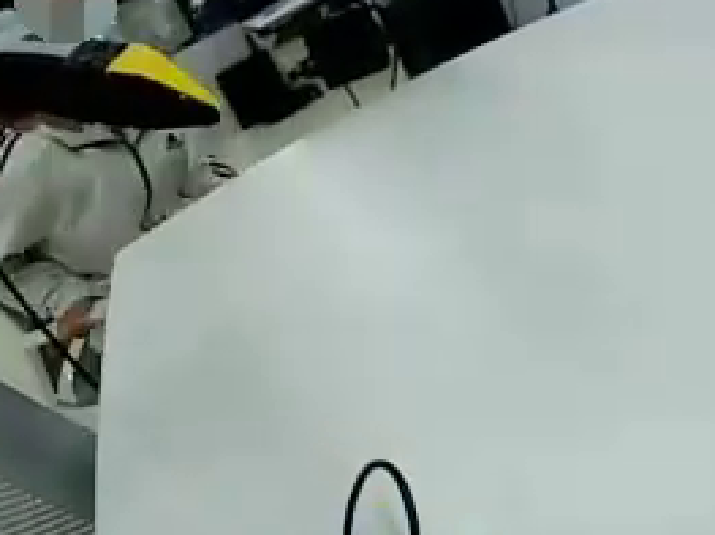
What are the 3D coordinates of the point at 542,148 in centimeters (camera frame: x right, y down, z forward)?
(10.1, -6.6, 30.0)

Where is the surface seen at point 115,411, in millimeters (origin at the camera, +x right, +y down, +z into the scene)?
(-125, 73, 271)

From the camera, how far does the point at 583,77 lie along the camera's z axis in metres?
0.361

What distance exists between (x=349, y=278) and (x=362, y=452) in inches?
4.27

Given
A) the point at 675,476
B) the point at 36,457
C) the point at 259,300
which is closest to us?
the point at 675,476

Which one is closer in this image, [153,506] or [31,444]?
[153,506]

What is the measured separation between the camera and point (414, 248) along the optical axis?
0.890 ft

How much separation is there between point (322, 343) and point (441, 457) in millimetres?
89

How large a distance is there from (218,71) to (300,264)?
11.474ft

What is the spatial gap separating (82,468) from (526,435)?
0.215 meters

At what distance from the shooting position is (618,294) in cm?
18.8

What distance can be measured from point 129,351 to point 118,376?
2.1 centimetres

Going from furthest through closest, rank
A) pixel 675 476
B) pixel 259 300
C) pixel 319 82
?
pixel 319 82 > pixel 259 300 > pixel 675 476

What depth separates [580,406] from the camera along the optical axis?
0.520 feet

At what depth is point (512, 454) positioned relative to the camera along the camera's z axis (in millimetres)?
156

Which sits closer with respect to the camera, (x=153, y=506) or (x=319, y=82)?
(x=153, y=506)

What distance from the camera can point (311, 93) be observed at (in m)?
3.596

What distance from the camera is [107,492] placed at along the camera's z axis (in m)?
0.221

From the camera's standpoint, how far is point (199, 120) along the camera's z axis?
0.629ft

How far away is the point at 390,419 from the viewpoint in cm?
19.0

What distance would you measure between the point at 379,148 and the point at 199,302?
0.547 ft

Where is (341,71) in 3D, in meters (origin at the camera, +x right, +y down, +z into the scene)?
(-0.108, -1.164, 3.290)

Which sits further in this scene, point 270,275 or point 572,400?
point 270,275
